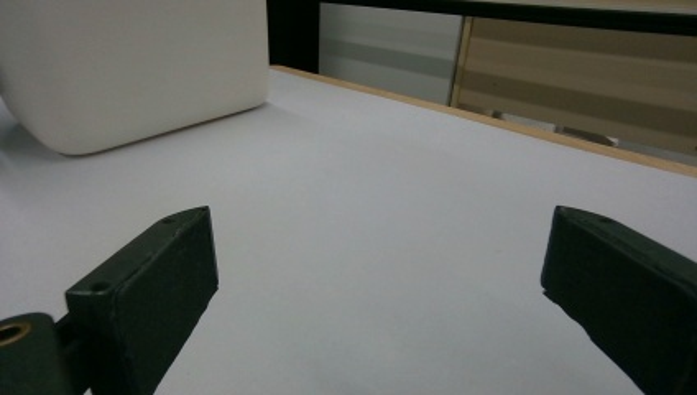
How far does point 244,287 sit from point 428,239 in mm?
120

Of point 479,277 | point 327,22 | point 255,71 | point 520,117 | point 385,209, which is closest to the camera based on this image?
point 479,277

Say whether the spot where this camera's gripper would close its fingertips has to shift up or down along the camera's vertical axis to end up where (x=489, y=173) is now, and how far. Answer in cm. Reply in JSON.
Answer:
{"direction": "up", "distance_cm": 3.0}

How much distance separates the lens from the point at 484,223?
254 millimetres

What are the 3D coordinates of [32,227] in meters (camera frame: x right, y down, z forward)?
(-0.210, 0.020, 0.236)

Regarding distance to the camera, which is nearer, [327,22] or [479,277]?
[479,277]

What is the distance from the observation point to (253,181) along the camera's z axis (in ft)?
0.973

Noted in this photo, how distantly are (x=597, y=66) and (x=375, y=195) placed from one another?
127.1cm

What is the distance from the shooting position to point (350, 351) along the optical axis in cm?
16.4

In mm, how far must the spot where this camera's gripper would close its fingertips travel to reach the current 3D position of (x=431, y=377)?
86

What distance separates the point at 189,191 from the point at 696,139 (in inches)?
57.16

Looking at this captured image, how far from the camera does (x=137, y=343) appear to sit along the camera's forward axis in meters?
0.062

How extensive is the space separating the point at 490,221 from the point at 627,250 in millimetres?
190

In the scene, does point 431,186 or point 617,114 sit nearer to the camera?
point 431,186

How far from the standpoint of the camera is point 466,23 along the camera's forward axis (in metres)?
1.368

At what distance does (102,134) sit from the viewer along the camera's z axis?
1.046ft

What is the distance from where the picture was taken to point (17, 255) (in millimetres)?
212

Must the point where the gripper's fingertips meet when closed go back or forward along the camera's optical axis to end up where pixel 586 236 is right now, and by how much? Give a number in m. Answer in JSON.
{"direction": "back", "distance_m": 0.032}

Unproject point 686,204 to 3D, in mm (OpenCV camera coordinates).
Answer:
(268, 5, 280)

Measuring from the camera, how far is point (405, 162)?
1.094 feet

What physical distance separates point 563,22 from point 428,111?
730 mm

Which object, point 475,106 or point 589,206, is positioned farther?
point 475,106

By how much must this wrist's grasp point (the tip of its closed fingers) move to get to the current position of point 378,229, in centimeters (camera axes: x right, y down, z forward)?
(1.3, 1.3, 13.3)

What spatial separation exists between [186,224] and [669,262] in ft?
0.323

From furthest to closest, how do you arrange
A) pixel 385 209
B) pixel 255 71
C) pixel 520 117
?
pixel 520 117, pixel 255 71, pixel 385 209

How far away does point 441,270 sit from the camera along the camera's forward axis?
0.212 m

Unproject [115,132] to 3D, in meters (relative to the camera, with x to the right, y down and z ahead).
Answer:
(-0.213, -0.061, 0.327)
